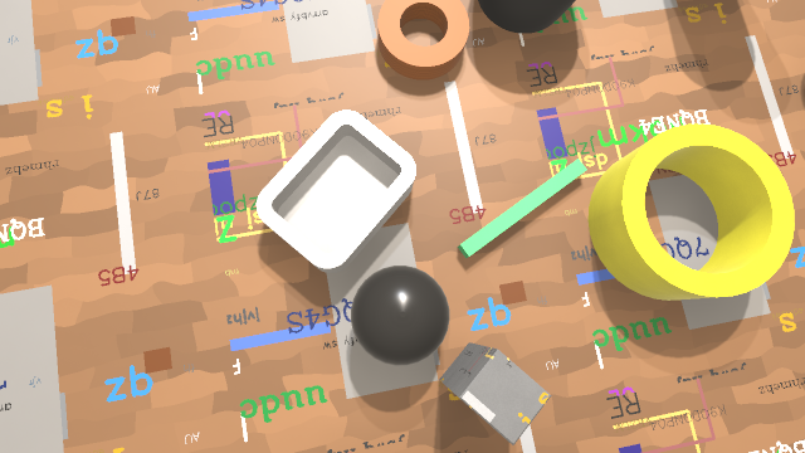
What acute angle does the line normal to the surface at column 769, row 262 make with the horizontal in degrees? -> 90
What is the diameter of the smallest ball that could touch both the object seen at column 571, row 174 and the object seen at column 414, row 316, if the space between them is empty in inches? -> 1.2
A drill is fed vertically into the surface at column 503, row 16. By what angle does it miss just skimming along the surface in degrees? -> 9
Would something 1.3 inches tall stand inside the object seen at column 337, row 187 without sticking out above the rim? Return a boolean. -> false
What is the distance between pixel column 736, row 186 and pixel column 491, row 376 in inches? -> 8.2
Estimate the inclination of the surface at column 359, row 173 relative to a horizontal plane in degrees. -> 0
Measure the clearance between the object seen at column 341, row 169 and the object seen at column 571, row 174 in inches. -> 1.8
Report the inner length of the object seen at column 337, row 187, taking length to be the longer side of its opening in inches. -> 2.7
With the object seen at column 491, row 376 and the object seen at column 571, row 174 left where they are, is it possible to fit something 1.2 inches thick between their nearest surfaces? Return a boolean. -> true
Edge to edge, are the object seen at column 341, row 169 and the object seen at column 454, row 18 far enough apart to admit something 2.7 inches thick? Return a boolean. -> false
